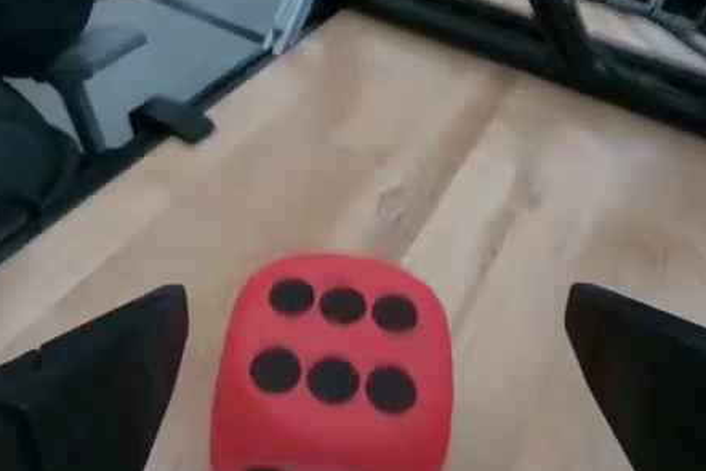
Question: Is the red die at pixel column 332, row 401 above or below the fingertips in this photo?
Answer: Below.

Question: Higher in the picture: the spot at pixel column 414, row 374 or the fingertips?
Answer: The fingertips.

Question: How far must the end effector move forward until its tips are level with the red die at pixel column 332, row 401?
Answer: Roughly 3.6 centimeters.

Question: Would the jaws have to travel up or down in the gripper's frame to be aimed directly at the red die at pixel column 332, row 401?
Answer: Down.

